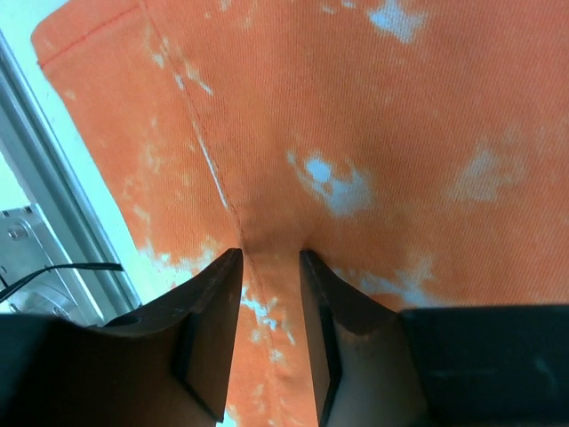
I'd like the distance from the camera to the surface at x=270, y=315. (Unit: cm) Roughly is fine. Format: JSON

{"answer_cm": 17}

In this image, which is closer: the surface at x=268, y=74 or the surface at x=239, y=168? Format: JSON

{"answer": "surface at x=268, y=74"}

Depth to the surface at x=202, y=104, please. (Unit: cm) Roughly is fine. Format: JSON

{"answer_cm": 14}

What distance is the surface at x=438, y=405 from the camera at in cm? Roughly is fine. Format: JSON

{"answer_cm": 3}

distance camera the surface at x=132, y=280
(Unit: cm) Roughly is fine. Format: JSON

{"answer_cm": 21}

